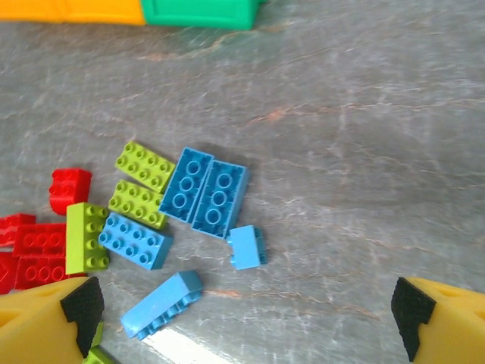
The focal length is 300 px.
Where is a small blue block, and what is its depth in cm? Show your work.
Position in the image: (180, 290)
Edges: (153, 292), (172, 318)
Size in the image = sqrt((172 - 153)**2 + (318 - 292)**2) = 32 px
Real size ~ 2.6 cm
Depth = focal length * real size / size in the image = 300 * 2.6 / 32 = 24.4 cm
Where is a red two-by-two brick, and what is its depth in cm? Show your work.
Position in the image: (71, 182)
Edges: (65, 215), (72, 168)
Size in the image = sqrt((72 - 65)**2 + (215 - 168)**2) = 48 px
Real size ~ 4.9 cm
Depth = focal length * real size / size in the image = 300 * 4.9 / 48 = 30.6 cm
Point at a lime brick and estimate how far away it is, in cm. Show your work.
Position in the image: (86, 255)
Edges: (87, 202), (87, 271)
Size in the image = 271 - 202 = 69 px
Real size ~ 6.4 cm
Depth = focal length * real size / size in the image = 300 * 6.4 / 69 = 27.8 cm
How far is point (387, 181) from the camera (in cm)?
24.5
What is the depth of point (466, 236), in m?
0.221
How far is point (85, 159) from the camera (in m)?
0.330
